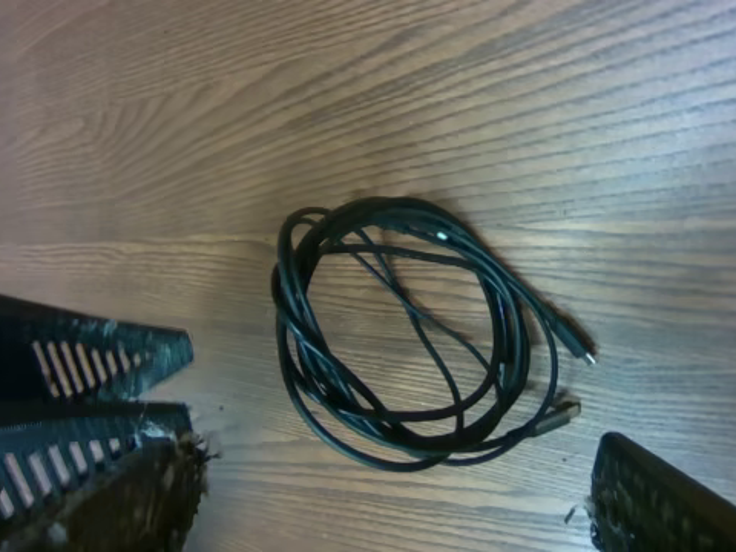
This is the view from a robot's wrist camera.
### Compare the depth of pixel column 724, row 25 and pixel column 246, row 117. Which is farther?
pixel column 246, row 117

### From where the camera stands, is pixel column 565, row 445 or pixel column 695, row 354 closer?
pixel column 695, row 354

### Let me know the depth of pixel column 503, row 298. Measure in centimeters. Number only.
28.0

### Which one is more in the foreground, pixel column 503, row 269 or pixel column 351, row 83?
pixel column 503, row 269

